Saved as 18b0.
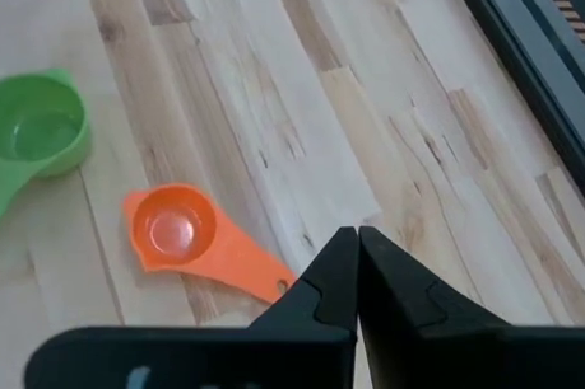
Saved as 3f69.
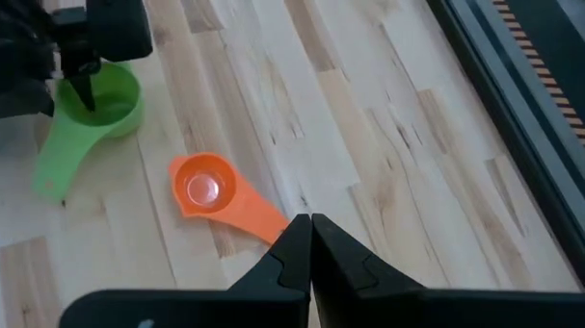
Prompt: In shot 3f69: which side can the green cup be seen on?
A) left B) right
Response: A

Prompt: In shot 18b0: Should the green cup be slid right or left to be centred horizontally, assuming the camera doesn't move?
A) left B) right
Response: B

